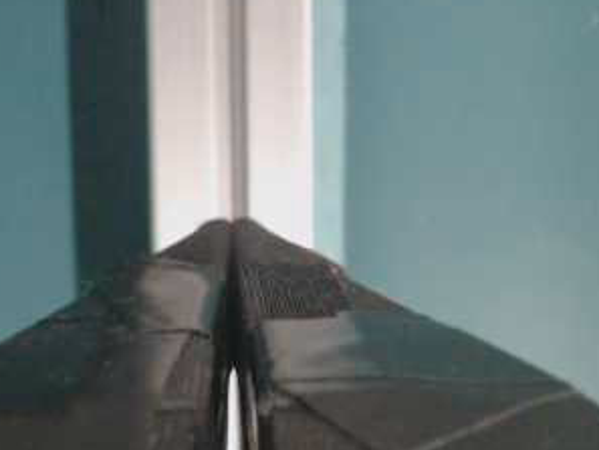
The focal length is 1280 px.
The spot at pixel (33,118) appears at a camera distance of 26.4 cm.
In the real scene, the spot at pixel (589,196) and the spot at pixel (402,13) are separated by 5.5 cm, point to point.
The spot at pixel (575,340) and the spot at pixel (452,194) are 4.1 cm apart.
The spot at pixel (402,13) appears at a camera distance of 26.6 cm.
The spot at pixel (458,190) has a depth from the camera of 27.2 cm.
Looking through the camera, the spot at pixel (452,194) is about 27.2 cm away.
